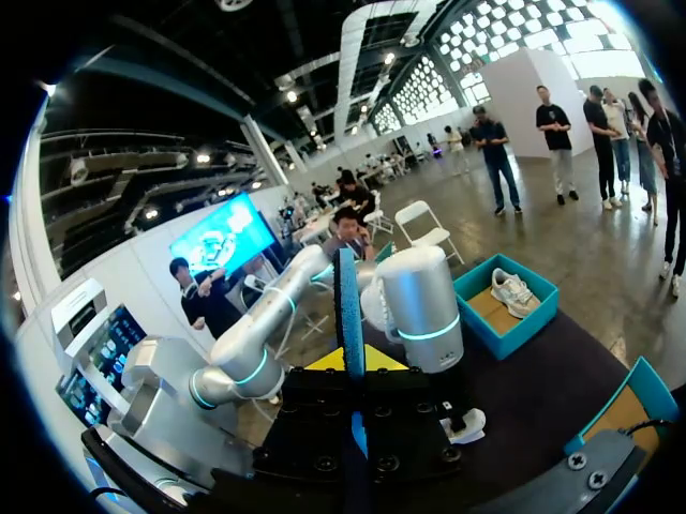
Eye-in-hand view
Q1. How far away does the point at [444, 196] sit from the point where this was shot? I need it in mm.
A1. 4586 mm

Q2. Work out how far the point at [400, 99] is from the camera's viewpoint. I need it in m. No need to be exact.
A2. 6.48 m

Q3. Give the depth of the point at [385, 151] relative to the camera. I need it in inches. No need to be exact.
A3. 276 in

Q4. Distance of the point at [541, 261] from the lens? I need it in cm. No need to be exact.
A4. 175 cm

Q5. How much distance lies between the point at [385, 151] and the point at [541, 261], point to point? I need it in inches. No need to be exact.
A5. 259 in

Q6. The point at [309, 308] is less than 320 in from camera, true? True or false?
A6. true

